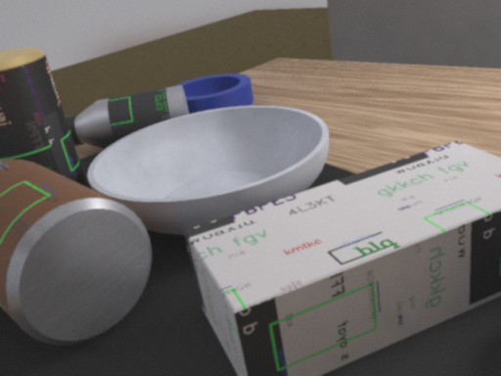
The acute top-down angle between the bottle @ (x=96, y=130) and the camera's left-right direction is 6°.
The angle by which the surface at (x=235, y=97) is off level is 89°.
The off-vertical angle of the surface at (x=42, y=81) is 0°.
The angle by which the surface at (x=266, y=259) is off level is 0°.
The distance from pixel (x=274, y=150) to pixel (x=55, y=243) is 0.217 meters.
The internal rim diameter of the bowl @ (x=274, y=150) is 0.158 meters.
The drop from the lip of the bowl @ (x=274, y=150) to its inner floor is 0.041 meters.
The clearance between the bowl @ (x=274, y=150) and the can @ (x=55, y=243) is 0.007 meters.
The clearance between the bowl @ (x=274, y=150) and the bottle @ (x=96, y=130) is 0.064 meters.
